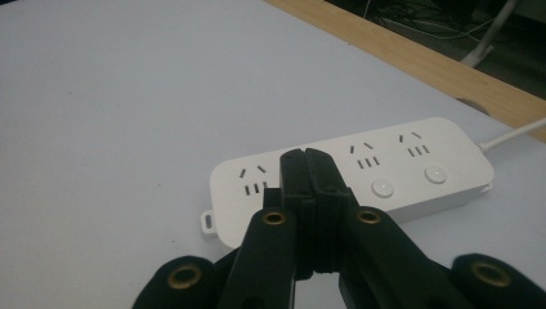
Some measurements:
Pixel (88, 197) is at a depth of 22.0 cm.
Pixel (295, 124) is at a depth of 26.9 cm.
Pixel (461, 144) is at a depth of 21.4 cm.
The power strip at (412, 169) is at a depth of 20.1 cm.
